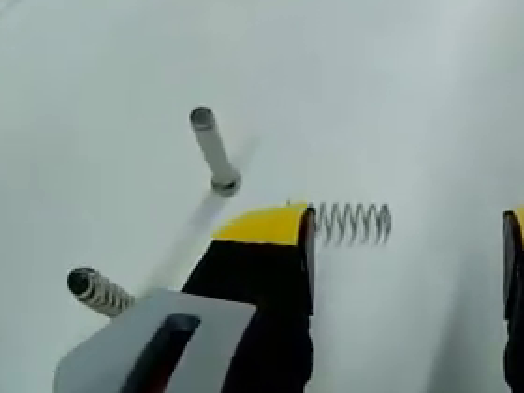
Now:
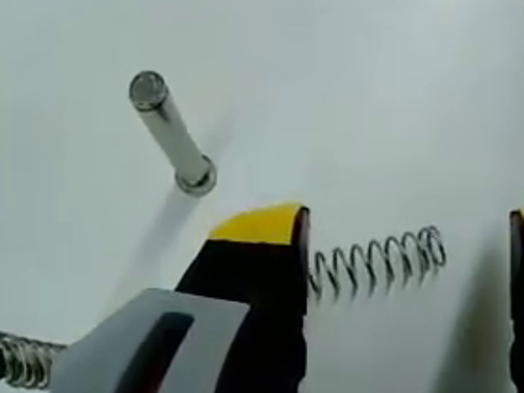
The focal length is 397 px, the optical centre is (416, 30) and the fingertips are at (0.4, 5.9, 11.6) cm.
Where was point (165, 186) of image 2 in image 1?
[202, 188]
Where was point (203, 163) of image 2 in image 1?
[232, 172]
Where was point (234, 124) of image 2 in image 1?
[255, 146]
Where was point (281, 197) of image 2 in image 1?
[298, 196]
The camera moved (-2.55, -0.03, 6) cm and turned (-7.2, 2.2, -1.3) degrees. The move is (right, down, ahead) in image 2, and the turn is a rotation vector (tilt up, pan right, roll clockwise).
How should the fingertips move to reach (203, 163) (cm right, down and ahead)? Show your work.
Match in image 1: (232, 172)
Lens distortion: too large to triangulate
Depth by eye: about 12.2 cm
Right of the camera: about -7.6 cm
Down from the camera: about 4.8 cm
From the fingertips = (right, down, depth) - fingertips = (-7.6, 4.8, 12.2) - (0.4, 5.9, 11.6) = (-8.0, -1.1, 0.6) cm
Between the fingers? no
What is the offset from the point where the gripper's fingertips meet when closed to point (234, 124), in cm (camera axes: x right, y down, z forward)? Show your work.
Match in image 1: (255, 146)
Lens distortion: too large to triangulate
Depth by eye: about 14.7 cm
Right of the camera: about -7.4 cm
Down from the camera: about 3.8 cm
From the fingertips = (right, down, depth) - fingertips = (-7.4, 3.8, 14.7) - (0.4, 5.9, 11.6) = (-7.8, -2.1, 3.1) cm
Between the fingers? no
